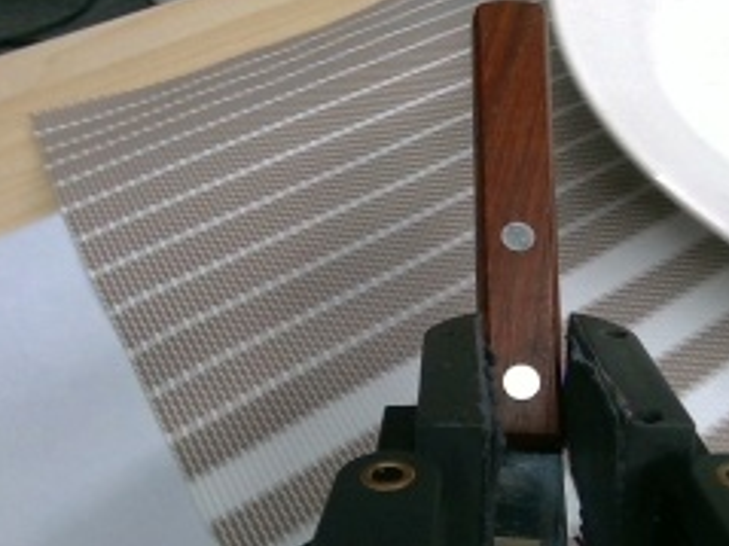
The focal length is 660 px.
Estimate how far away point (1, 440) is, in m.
0.152
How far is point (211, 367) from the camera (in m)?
0.164
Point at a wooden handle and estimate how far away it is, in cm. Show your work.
Position in the image: (517, 294)
Endpoints: (477, 228), (553, 224)
Span in pixels = sqrt((553 - 477)^2 + (228 - 224)^2) = 76 px
Physical span ≈ 1.2 cm
Depth = focal length * physical span / span in pixels = 660 * 1.2 / 76 = 10.4 cm
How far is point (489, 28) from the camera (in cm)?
11.7
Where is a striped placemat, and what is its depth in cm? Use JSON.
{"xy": [263, 181], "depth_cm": 19.0}
